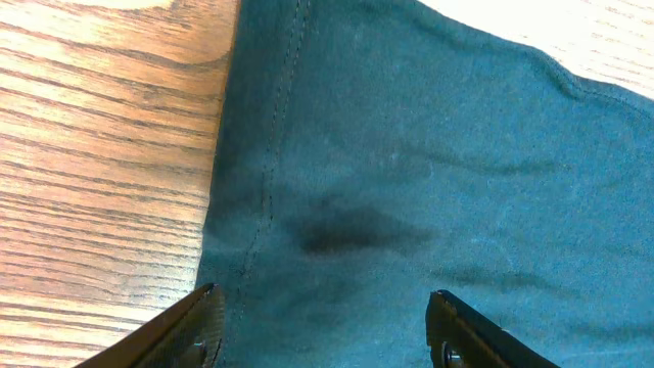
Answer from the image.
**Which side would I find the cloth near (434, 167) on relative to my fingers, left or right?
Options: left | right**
right

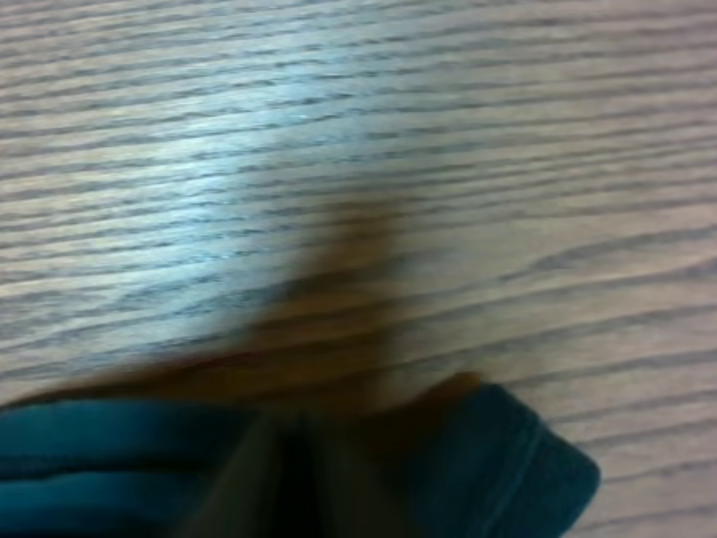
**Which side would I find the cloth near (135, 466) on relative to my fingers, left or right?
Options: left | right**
left

